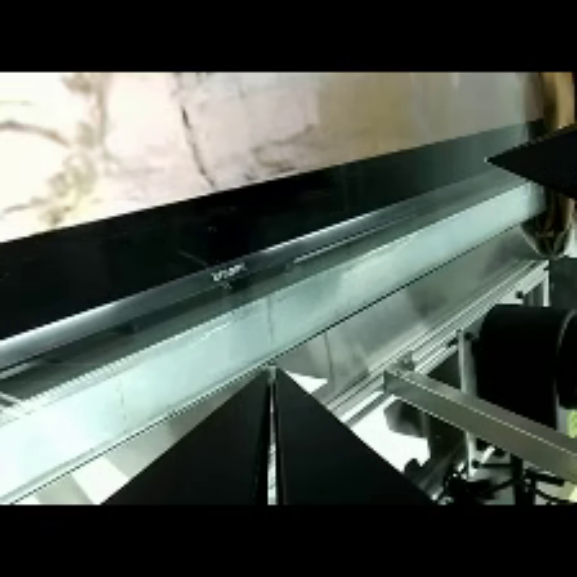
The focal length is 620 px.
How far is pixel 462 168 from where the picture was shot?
23.19 inches

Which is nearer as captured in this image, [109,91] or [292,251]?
[109,91]

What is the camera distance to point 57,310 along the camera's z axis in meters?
0.281

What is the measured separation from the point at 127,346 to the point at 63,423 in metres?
0.049

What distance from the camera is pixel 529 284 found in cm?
69.3

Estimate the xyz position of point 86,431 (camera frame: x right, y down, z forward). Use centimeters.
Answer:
(-8.6, 6.3, 29.2)

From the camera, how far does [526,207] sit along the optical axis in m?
0.709

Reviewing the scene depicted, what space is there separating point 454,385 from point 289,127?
0.303 meters

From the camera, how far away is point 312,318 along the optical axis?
419 millimetres

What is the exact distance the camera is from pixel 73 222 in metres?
0.283

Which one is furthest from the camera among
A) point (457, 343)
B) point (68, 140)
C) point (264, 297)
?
point (457, 343)

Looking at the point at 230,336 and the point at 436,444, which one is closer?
the point at 230,336

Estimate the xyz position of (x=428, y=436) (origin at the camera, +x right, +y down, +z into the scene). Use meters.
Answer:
(0.143, 0.124, 0.554)

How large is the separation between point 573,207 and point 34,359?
2.291 feet

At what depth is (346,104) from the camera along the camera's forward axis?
0.437m

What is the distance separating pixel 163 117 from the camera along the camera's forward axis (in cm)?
31.5

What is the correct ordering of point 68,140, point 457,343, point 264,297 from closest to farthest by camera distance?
point 68,140 → point 264,297 → point 457,343

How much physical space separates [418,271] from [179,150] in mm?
272

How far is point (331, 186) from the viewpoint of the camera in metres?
0.433

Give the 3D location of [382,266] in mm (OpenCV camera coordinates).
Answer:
(88, -25, 482)

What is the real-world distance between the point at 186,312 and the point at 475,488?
1.321 ft

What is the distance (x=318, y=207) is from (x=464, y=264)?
237 millimetres
